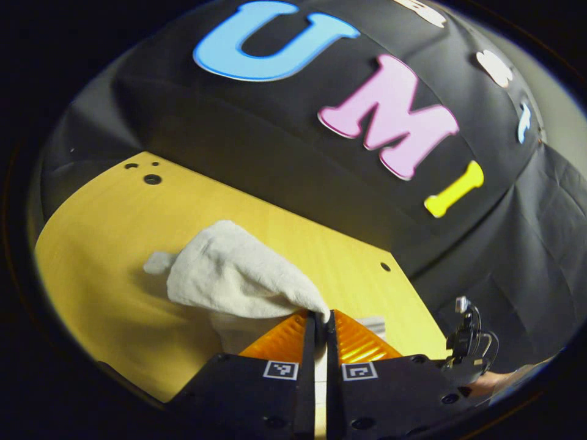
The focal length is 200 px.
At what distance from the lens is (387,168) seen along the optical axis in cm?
49.4

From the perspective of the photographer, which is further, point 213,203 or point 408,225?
point 408,225

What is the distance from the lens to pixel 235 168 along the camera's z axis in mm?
535

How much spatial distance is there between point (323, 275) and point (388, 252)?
466 millimetres

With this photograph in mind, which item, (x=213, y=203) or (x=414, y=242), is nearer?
(x=213, y=203)

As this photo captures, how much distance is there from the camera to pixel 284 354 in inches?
2.96

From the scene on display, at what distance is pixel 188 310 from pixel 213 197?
0.377 m

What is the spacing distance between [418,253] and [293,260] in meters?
0.701

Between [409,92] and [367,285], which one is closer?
[409,92]

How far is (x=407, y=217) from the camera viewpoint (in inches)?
25.13

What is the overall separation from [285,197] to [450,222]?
722 mm

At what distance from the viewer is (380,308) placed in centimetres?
47.2

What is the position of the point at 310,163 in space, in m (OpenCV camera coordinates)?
(0.044, -0.173, 0.506)

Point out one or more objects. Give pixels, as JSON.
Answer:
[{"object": "trousers", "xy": [231, 274]}]

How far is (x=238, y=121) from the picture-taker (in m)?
0.417

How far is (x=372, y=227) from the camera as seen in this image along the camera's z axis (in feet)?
2.231

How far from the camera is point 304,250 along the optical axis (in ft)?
1.797

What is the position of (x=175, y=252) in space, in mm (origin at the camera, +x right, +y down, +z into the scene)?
(-224, 66, 314)
